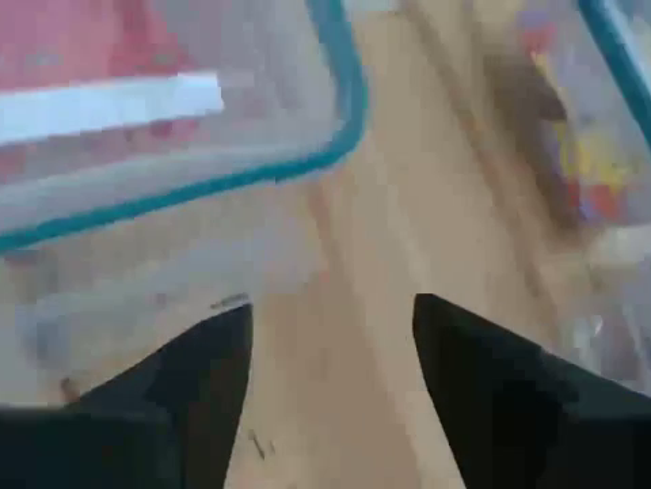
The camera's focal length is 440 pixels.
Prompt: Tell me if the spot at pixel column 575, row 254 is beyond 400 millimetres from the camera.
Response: No.

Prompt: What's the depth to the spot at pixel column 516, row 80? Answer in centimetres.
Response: 31 centimetres.

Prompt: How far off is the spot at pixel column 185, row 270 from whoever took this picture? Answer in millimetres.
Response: 175 millimetres.

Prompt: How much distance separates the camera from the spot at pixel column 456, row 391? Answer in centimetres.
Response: 9 centimetres.

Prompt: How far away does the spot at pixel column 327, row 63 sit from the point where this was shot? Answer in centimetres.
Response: 23 centimetres.

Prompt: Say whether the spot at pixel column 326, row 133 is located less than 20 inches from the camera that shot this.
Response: Yes.

